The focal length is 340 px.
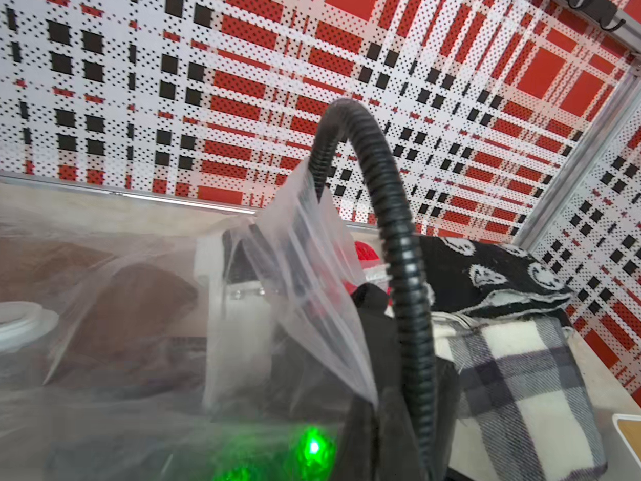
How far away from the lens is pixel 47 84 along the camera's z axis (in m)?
0.462

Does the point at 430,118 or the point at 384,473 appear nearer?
the point at 384,473

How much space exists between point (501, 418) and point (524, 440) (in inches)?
1.05

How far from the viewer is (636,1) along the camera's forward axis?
0.493 m

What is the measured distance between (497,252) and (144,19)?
0.612 m

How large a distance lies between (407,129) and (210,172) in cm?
34.0

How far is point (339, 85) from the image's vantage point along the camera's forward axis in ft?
1.717

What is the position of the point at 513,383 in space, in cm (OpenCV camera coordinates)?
(21.4, 14.8, 36.3)

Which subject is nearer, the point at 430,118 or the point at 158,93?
the point at 158,93

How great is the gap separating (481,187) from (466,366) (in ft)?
1.457

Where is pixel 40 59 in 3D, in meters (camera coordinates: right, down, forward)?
(-0.322, -0.200, 0.444)

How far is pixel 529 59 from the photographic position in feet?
1.765

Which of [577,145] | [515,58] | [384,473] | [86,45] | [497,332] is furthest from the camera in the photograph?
[577,145]

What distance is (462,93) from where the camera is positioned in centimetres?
56.2

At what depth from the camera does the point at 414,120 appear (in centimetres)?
58.0

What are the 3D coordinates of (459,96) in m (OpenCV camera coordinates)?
(0.247, -0.240, 0.564)

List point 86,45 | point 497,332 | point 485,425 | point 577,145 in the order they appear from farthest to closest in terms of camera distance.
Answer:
point 577,145
point 86,45
point 497,332
point 485,425

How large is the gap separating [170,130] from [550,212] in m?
0.790

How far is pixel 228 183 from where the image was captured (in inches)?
23.60

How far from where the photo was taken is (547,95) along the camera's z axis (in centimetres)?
58.6

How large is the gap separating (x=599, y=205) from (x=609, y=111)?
0.184m

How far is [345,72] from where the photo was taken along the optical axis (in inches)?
20.10
